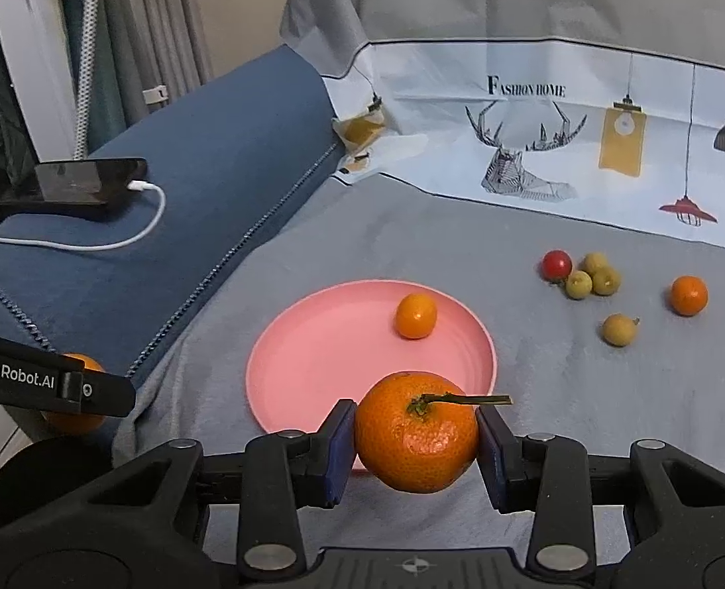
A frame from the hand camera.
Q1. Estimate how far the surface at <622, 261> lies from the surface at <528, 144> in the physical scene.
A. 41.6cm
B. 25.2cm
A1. B

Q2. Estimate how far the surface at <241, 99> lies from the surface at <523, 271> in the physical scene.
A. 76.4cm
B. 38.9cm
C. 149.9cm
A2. B

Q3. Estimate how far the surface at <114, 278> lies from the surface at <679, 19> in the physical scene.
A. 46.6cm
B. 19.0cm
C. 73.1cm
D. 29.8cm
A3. C

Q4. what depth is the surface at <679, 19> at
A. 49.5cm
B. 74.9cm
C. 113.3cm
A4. A

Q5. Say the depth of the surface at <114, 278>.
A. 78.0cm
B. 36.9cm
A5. B

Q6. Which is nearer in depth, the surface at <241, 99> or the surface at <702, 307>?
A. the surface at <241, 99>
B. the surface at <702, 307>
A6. B

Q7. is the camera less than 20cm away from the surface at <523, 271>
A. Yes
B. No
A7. B

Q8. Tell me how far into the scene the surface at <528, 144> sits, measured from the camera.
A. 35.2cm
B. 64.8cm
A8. B

